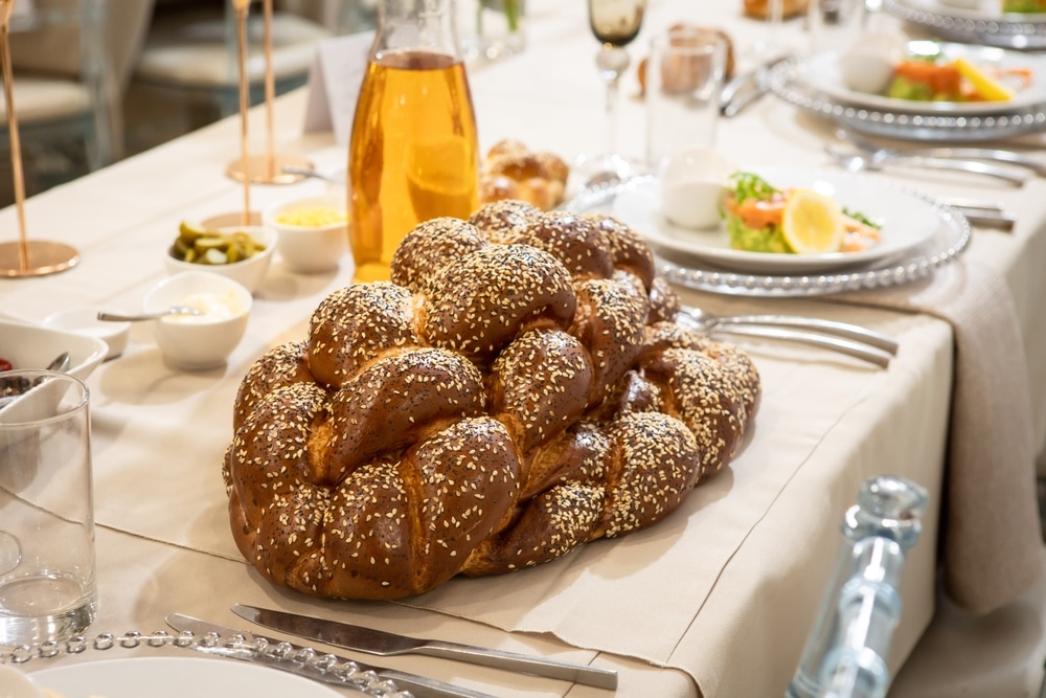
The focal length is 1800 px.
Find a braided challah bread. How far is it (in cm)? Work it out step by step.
Position in the image: (478, 410)
Endpoints: (231, 498), (733, 347)
Size in the image = √((733 - 231)² + (498 - 347)²) = 524 px
Actual size ≈ 30.6 cm
Depth = focal length · actual size / size in the image = 1800 · 30.6 / 524 = 105.1 cm
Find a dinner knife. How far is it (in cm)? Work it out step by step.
Position in the image: (421, 645)
Endpoints: (232, 610), (615, 679)
Size in the image = √((615 - 232)² + (679 - 610)²) = 389 px
Actual size ≈ 21.3 cm
Depth = focal length · actual size / size in the image = 1800 · 21.3 / 389 = 98.6 cm
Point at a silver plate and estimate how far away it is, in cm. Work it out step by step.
Position in the image: (796, 283)
Endpoints: (564, 207), (962, 251)
Size in the image = √((962 - 564)² + (251 - 207)²) = 400 px
Actual size ≈ 30.3 cm
Depth = focal length · actual size / size in the image = 1800 · 30.3 / 400 = 136.3 cm
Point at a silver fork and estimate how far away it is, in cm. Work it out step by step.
Position in the image: (797, 333)
Endpoints: (676, 316), (895, 347)
Size in the image = √((895 - 676)² + (347 - 316)²) = 221 px
Actual size ≈ 16.1 cm
Depth = focal length · actual size / size in the image = 1800 · 16.1 / 221 = 131.1 cm
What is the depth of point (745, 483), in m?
1.133
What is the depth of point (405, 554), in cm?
99.7
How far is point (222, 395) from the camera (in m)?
1.228
